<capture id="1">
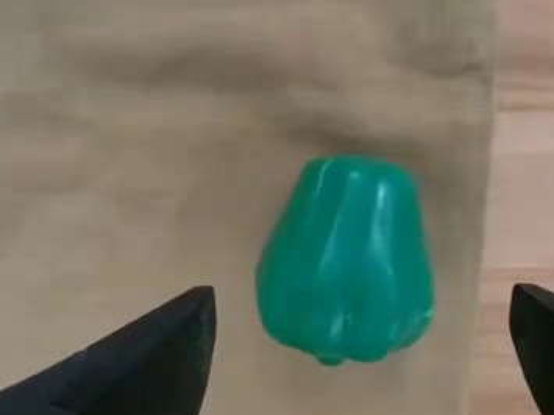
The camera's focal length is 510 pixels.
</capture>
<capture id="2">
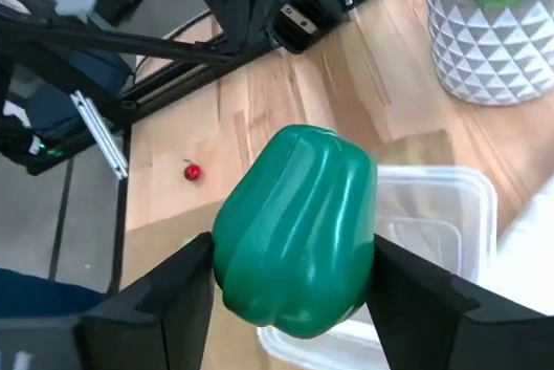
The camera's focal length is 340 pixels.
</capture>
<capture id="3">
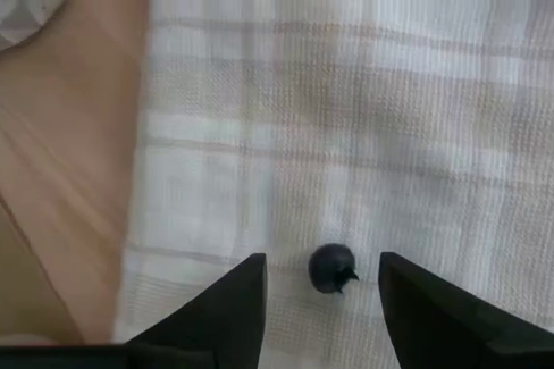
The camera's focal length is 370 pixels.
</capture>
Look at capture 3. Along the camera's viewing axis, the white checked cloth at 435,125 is 11.3 cm out.
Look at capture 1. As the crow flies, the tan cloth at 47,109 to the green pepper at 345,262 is 10.2 cm.
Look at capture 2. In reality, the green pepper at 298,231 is 4.5 cm wide.
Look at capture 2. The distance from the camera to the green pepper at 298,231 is 8.7 cm.
